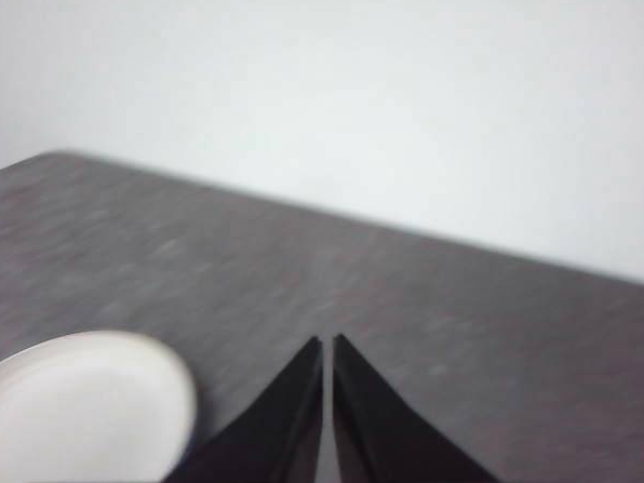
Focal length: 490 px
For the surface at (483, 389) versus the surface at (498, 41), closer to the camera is the surface at (483, 389).
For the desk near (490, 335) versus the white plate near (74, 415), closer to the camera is the white plate.
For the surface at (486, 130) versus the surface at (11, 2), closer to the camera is the surface at (486, 130).
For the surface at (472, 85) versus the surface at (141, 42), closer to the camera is the surface at (472, 85).
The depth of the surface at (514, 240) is 0.72 m.
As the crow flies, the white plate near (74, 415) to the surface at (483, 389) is 0.39 m.
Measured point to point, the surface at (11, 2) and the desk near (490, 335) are 0.94 m apart.
